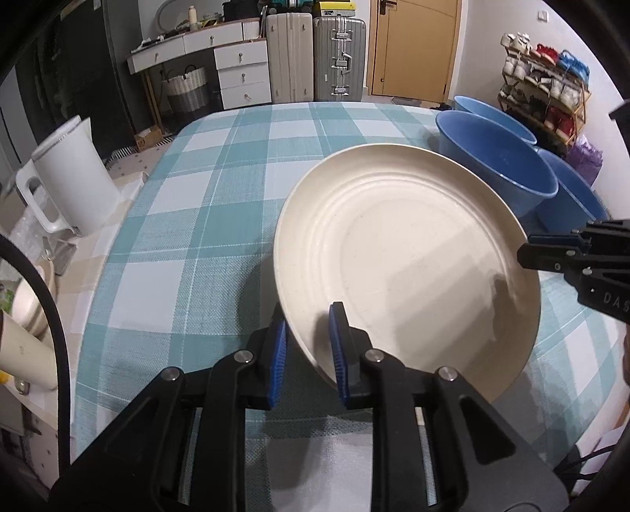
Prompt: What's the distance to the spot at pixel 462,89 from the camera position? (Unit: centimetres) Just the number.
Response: 209.2

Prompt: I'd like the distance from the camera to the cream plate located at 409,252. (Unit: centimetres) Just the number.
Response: 17.4

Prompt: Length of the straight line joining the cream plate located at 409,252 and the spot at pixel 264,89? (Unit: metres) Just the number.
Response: 1.942

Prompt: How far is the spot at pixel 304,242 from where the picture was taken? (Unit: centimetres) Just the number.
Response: 15.6

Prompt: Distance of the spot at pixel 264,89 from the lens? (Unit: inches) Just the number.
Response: 63.3

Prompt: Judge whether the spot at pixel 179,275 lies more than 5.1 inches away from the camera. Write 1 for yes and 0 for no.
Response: 1

